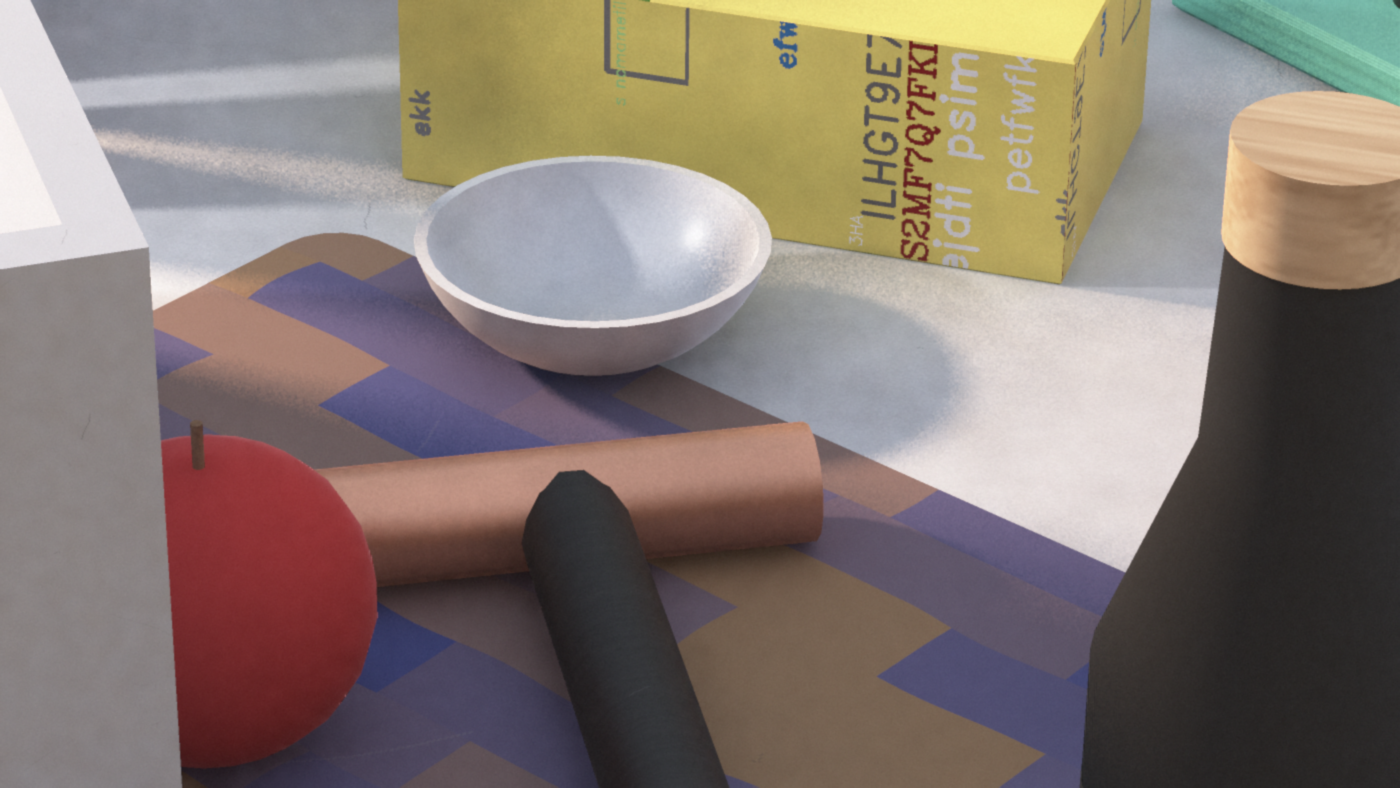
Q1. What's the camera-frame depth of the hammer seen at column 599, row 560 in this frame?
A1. 90.1 centimeters

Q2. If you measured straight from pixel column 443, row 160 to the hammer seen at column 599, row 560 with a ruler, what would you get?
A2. 22.1 centimeters

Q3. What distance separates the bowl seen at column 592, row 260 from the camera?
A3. 105.3 centimeters

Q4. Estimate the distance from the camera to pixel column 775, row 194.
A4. 107.1 centimeters

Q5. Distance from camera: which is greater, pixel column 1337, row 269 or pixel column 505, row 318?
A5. pixel column 505, row 318

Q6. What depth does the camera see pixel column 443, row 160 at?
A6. 109.6 centimeters

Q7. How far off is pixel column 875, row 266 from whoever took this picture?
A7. 106.7 centimeters

